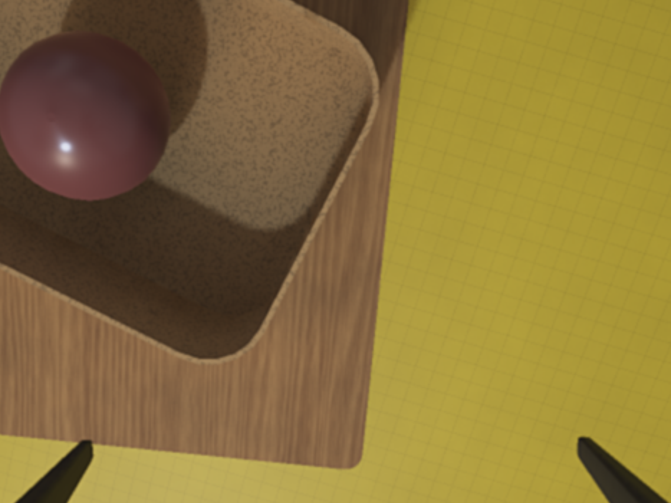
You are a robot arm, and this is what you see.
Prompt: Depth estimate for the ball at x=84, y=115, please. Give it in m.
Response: approx. 0.231 metres

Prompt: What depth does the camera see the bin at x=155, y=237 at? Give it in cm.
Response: approx. 30.6 centimetres

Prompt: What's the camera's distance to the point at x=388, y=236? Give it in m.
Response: approx. 0.307 metres

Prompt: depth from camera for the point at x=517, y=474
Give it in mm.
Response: approx. 330 millimetres

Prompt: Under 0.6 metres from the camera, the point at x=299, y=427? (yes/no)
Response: yes

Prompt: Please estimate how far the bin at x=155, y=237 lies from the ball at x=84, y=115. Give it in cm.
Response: approx. 8.6 centimetres

